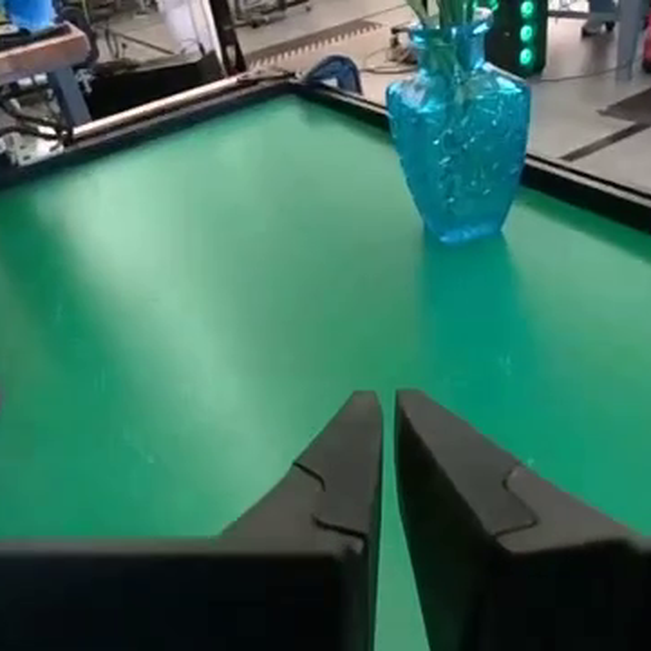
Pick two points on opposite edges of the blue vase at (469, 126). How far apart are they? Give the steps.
Physical size ≈ 7.9 cm
Endpoints: (397, 146), (528, 110)
Size in the image = √((528 - 397)² + (146 - 110)²) = 136 px
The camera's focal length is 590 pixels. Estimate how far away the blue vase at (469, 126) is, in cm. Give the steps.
Depth = focal length · physical size / size in the image = 590 · 7.9 / 136 = 34.3 cm
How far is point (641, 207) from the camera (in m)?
0.353
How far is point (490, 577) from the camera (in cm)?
6.2
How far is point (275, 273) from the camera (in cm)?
39.6
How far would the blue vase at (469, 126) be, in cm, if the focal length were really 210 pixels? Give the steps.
Depth = focal length · physical size / size in the image = 210 · 7.9 / 136 = 12.2 cm
